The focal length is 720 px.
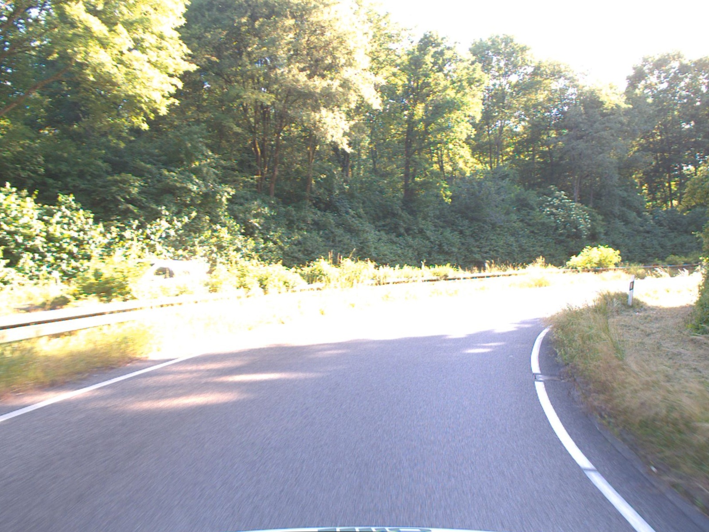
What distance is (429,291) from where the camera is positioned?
2673 cm

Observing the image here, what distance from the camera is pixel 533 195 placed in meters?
63.9

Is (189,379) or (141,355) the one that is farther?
(141,355)

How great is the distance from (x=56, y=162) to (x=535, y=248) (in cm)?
3898

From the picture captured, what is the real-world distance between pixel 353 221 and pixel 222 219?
1328 cm

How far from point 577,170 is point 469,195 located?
1715 cm

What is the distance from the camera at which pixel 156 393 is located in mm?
7918

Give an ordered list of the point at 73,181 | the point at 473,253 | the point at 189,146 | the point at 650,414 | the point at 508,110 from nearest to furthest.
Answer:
1. the point at 650,414
2. the point at 73,181
3. the point at 189,146
4. the point at 473,253
5. the point at 508,110

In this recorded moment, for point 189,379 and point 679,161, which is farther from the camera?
point 679,161

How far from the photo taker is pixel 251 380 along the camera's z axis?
9.00 meters

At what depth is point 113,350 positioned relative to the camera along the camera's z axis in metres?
9.80

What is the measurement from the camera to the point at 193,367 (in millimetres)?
9725

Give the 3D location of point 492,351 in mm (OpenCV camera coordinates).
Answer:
(2456, 1448, 12837)

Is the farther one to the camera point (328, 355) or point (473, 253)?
point (473, 253)

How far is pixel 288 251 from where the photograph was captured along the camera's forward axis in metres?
38.5

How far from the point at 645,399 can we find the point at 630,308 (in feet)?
54.9

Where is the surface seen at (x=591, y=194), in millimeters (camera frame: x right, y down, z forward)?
(22928, -6571, 69733)

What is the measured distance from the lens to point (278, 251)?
124 ft

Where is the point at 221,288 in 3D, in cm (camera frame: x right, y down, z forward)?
(-296, 48, 1589)

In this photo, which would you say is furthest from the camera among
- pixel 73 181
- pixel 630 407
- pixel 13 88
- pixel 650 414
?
pixel 73 181

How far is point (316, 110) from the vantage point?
39482mm

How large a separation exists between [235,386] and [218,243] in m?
25.7

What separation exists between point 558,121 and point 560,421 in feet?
198
